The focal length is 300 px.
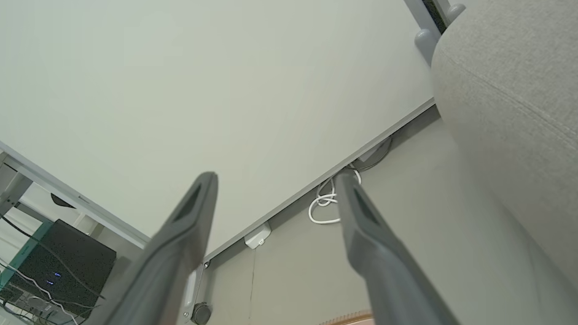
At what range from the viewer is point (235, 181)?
0.845 metres

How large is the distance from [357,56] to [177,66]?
15.92 inches

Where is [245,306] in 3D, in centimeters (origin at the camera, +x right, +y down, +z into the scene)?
(-12.3, 40.4, 82.8)

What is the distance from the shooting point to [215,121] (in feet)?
2.430

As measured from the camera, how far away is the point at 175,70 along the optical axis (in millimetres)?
668

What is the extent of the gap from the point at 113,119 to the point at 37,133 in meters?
0.208

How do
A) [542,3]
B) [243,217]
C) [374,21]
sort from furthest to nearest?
1. [243,217]
2. [374,21]
3. [542,3]

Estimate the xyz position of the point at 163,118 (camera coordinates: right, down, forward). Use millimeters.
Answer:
(-309, -109, 727)

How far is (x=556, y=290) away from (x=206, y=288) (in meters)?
0.935

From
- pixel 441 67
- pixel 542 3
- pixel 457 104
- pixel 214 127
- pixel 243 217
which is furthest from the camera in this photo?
pixel 243 217

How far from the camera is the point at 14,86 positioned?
25.83 inches

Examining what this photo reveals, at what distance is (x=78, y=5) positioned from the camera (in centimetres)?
58.2

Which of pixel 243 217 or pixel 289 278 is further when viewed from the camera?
pixel 243 217

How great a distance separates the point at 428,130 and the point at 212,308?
2.705 feet

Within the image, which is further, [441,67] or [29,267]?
[29,267]

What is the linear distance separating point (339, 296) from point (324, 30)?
1.889 feet

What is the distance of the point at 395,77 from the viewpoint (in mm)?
715

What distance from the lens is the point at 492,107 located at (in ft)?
0.947

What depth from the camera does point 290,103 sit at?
73.1 centimetres

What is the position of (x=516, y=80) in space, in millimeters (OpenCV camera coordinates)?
(200, -72, 263)

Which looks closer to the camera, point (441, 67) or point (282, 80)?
point (441, 67)

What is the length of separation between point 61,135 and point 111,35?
30.9cm

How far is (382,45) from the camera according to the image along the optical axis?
672mm
